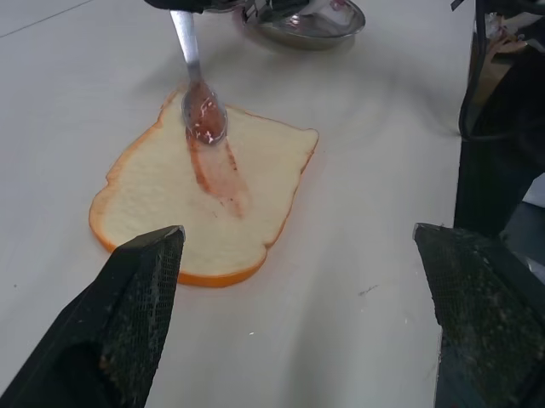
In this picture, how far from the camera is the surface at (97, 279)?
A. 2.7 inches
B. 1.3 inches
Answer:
A
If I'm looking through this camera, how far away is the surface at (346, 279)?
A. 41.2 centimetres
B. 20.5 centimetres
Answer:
B
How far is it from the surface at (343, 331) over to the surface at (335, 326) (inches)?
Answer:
0.2 inches
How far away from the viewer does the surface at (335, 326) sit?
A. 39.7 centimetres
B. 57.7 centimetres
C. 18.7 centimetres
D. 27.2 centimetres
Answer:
C
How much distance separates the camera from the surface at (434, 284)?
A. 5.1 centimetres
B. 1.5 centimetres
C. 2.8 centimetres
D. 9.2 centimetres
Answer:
D
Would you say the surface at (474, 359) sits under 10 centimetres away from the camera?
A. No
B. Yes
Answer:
B
